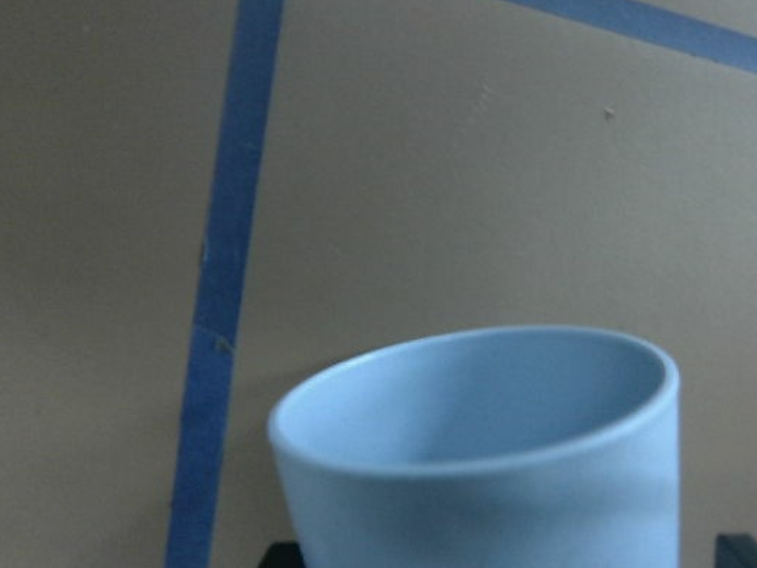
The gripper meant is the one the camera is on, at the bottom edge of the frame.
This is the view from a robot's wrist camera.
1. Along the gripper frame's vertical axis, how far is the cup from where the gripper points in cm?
up: 3.1
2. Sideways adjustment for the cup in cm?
left: 0.7
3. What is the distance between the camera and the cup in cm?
12.4
